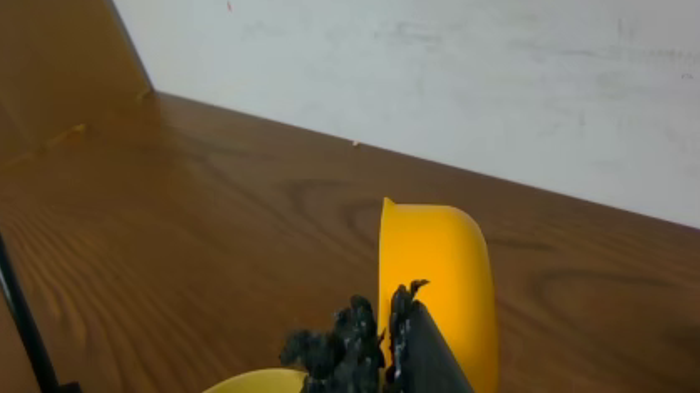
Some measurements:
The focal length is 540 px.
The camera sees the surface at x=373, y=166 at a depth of 24 inches.
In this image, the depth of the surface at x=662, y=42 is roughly 14 inches.
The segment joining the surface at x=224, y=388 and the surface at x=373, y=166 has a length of 13 inches.
